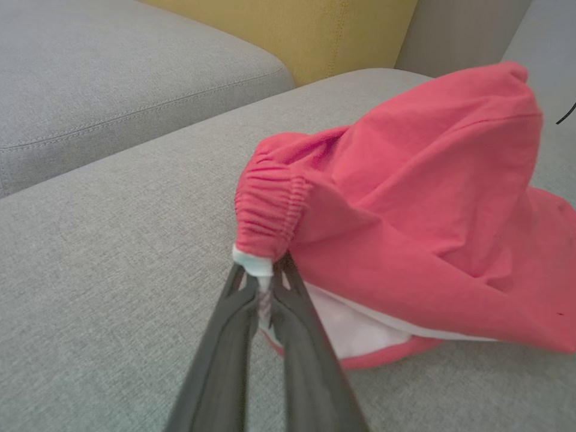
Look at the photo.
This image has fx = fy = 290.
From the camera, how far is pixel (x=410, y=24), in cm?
74.0cm
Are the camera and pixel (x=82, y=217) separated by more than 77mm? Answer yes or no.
yes
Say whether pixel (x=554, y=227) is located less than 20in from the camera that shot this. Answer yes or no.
yes
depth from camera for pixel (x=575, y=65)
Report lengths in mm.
781mm
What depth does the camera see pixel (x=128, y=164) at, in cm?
24.6cm
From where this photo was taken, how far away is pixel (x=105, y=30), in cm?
52.3cm
